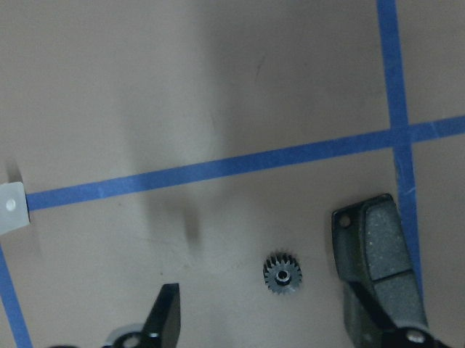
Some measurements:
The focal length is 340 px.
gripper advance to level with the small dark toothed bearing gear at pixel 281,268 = 3.8 cm.
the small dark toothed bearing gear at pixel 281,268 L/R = Right.
